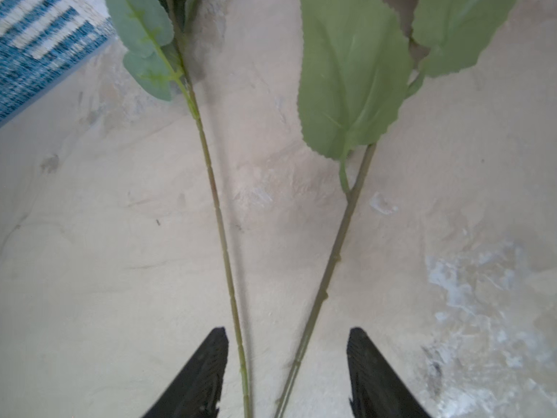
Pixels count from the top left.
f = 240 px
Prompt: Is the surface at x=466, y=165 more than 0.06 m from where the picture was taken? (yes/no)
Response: yes

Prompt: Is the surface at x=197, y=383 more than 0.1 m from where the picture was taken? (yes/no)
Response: no

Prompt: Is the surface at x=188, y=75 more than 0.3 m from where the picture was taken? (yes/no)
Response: no

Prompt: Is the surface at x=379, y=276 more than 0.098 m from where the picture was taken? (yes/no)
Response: yes

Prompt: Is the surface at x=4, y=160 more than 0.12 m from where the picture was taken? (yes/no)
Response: yes

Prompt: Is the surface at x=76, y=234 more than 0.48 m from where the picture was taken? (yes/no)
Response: no

